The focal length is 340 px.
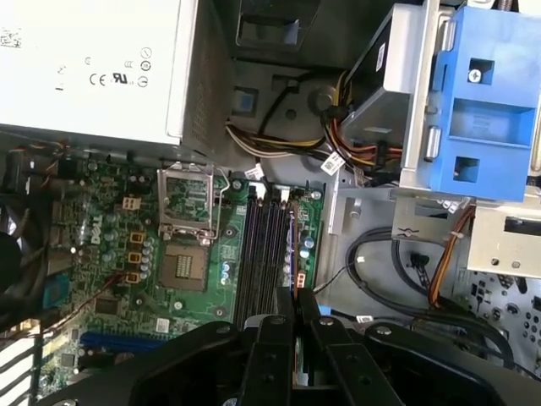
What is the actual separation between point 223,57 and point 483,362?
0.764ft

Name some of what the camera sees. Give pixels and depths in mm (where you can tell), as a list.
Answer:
- processor socket [188, 266]: 304 mm
- ram [293, 255]

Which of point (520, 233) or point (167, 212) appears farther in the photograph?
point (167, 212)

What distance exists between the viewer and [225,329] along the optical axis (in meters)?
0.11

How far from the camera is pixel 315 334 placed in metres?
0.11

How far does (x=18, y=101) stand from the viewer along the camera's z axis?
15.7 centimetres

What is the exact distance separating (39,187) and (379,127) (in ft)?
0.86

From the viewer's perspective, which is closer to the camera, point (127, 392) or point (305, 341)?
point (127, 392)

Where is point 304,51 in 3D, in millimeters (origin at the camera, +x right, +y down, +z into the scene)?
(26, -122, 261)

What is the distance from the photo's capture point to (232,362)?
105 mm

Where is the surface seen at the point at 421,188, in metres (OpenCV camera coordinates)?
(0.071, -0.009, 0.157)

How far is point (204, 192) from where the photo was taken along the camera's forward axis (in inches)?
11.85

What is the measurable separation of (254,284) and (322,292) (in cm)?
6.8

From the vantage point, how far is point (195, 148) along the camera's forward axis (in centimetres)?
18.8

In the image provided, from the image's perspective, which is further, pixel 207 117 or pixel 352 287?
pixel 352 287

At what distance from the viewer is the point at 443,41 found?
151 mm

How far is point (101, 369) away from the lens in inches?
11.87

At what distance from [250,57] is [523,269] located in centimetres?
25.5
